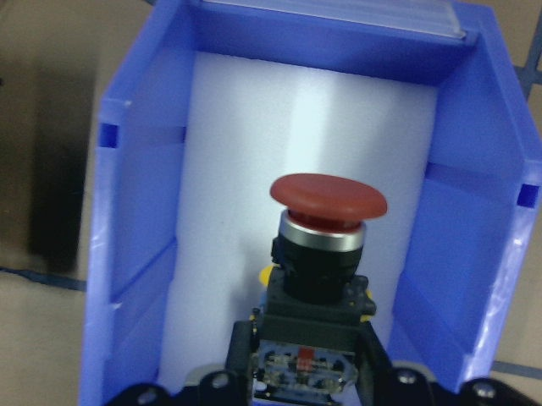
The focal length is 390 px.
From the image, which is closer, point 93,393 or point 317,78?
point 93,393

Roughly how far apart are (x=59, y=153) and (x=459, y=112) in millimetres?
273

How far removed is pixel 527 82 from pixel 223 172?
0.739ft

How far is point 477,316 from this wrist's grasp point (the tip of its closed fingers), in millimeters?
91

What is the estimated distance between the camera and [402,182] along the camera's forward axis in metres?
0.27

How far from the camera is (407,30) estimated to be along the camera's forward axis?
0.21 meters

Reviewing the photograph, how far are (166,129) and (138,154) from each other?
37 millimetres

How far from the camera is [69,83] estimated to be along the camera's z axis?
0.918ft

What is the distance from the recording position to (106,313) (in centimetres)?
19.8

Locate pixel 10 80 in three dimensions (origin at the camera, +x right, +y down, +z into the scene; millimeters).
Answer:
(-187, -87, 279)

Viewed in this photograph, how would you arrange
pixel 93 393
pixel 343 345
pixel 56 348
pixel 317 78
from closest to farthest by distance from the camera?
pixel 343 345
pixel 93 393
pixel 317 78
pixel 56 348

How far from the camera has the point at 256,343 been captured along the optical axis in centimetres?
14.5

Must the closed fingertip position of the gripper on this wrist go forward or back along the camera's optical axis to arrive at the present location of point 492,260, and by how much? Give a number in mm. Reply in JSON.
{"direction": "forward", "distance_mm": 23}

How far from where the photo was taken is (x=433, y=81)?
0.26 meters

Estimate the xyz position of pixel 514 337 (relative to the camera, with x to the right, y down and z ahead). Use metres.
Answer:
(0.194, 0.108, 0.315)

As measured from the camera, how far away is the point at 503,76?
0.20m

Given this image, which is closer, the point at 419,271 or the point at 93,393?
the point at 93,393

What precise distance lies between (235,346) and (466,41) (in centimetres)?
19.9

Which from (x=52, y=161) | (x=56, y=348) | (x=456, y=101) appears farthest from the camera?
(x=56, y=348)

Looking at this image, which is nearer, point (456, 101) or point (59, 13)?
point (456, 101)

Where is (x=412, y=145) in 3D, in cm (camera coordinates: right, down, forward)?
(9.4, -3.9, 26.5)

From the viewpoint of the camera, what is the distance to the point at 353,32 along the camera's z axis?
0.22m

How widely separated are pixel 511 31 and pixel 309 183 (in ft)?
0.76

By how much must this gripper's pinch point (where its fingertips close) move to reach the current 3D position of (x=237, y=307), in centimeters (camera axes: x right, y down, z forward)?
(-3.8, 1.9, 12.8)

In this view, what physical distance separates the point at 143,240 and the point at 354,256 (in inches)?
5.56

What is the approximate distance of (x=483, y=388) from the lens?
4.04 inches

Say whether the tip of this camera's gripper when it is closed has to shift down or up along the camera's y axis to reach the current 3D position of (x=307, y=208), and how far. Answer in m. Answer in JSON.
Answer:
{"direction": "up", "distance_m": 0.056}
